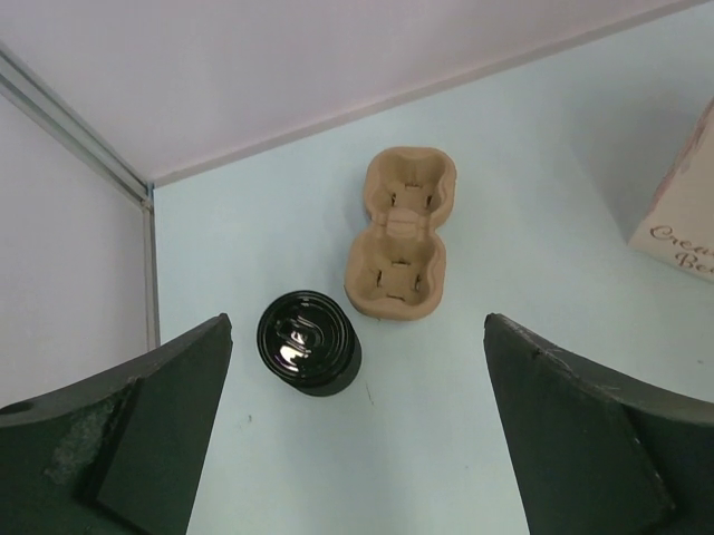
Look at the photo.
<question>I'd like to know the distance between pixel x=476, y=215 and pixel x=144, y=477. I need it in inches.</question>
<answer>About 19.9 in.</answer>
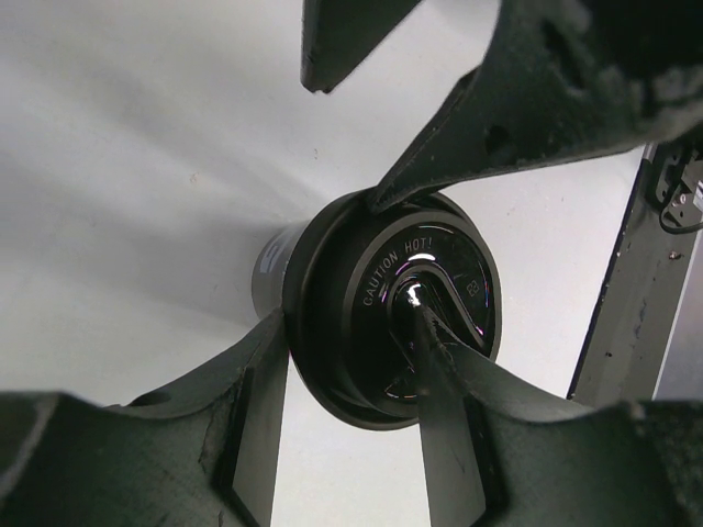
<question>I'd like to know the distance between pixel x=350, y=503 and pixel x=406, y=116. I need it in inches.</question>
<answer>About 9.4 in.</answer>
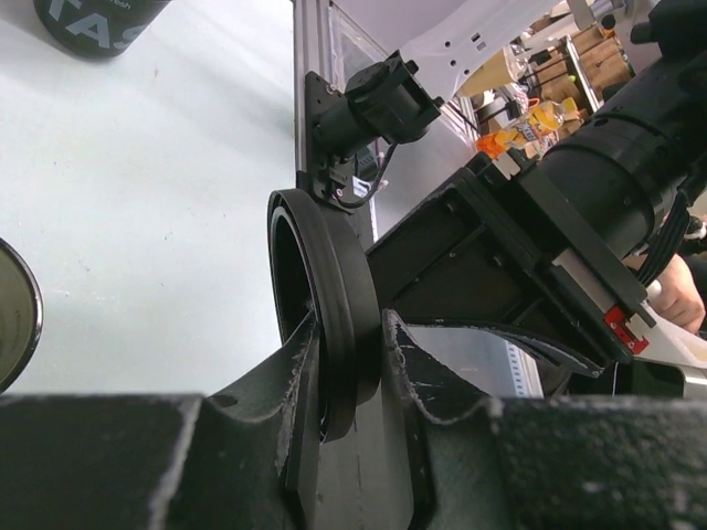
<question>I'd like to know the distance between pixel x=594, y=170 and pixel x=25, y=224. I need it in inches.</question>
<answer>About 12.7 in.</answer>
